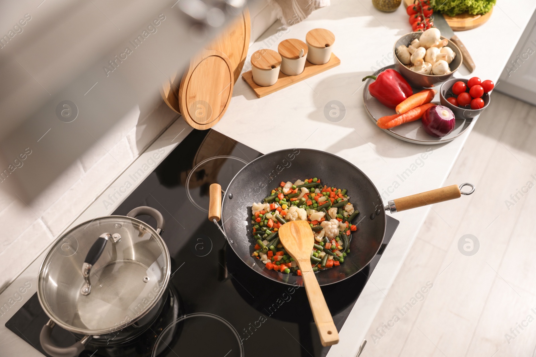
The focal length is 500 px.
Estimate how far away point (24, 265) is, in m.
1.030
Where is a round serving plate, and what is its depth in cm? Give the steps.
Location: (412, 126)
Edges: (363, 98), (456, 137)
Apparent span = sqrt((456 - 363)**2 + (137 - 98)**2) = 101 px
Real span ~ 25.1 cm
Depth = focal length * real span / apparent span = 500 * 25.1 / 101 = 124.3 cm
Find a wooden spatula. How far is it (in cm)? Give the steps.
Location: (302, 256)
Edges: (291, 221), (331, 345)
Apparent span = sqrt((331 - 291)**2 + (345 - 221)**2) = 130 px
Real span ~ 24.3 cm
Depth = focal length * real span / apparent span = 500 * 24.3 / 130 = 93.5 cm
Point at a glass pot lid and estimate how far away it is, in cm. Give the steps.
Location: (105, 274)
Edges: (44, 308), (163, 241)
Apparent span = sqrt((163 - 44)**2 + (308 - 241)**2) = 137 px
Real span ~ 24.8 cm
Depth = focal length * real span / apparent span = 500 * 24.8 / 137 = 90.5 cm
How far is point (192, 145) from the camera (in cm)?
123.8
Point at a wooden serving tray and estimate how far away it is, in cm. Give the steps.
Location: (290, 78)
Edges: (251, 87), (339, 62)
Apparent span = sqrt((339 - 251)**2 + (87 - 62)**2) = 91 px
Real span ~ 24.3 cm
Depth = focal length * real span / apparent span = 500 * 24.3 / 91 = 133.5 cm
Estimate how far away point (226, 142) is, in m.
1.241
